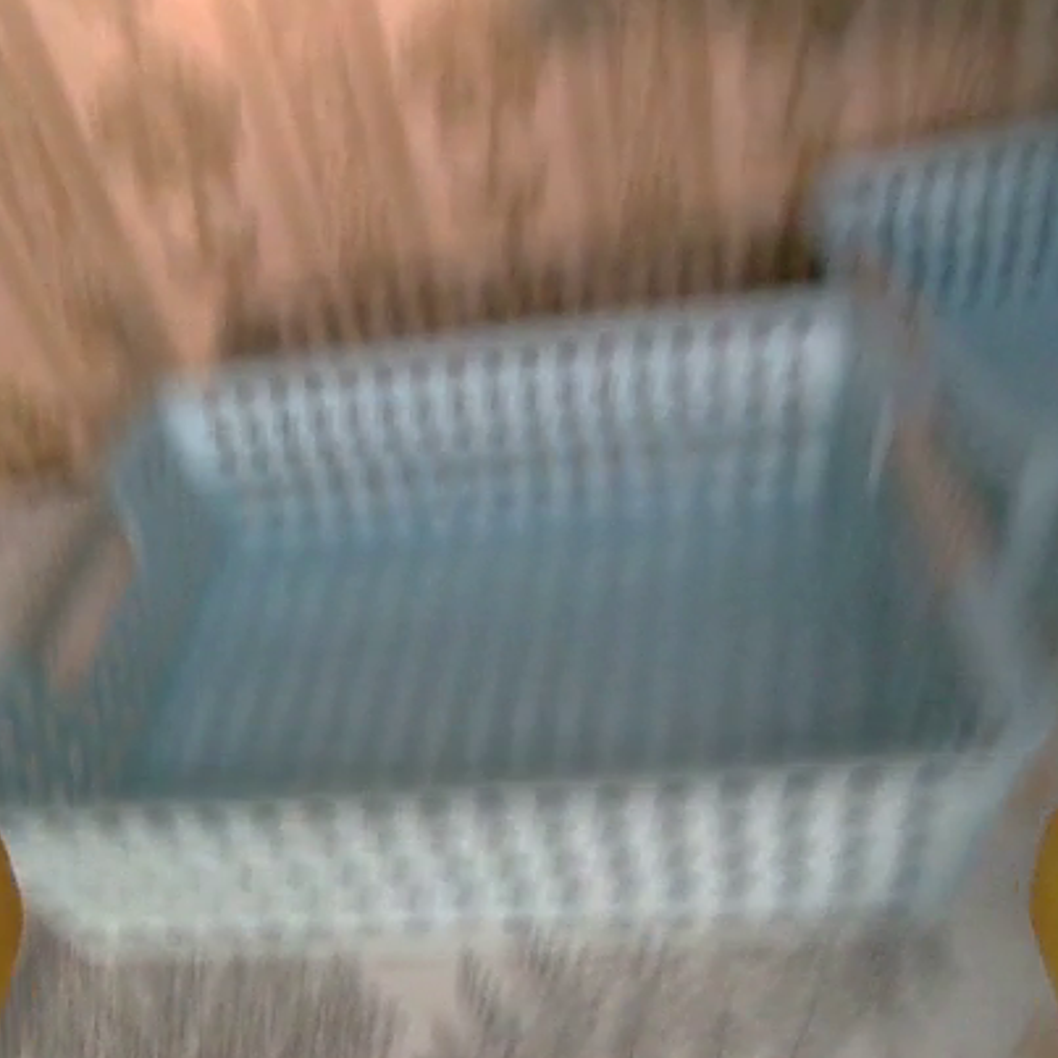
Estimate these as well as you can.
Determine the physical width of the basket located at (521,626). Answer in cm.
Answer: 29.2 cm.
Say the depth of the basket located at (521,626). Answer in cm.
Answer: 40.0 cm.
